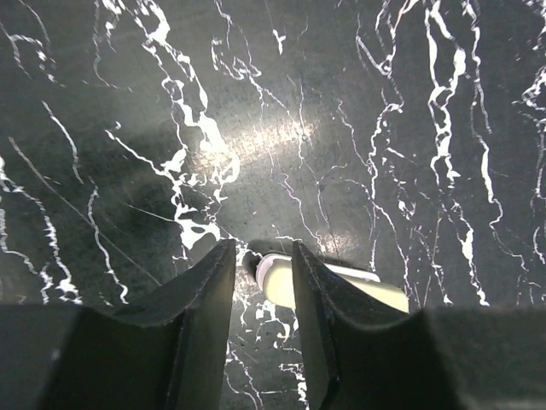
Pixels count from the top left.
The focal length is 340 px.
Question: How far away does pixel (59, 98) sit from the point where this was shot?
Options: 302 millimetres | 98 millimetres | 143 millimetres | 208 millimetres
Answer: 208 millimetres

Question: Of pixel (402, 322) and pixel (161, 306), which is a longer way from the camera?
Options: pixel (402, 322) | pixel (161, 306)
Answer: pixel (161, 306)

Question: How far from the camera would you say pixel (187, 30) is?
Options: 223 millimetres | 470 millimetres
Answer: 223 millimetres

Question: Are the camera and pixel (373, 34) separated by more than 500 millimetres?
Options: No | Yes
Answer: No

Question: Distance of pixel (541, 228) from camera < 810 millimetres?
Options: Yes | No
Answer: Yes

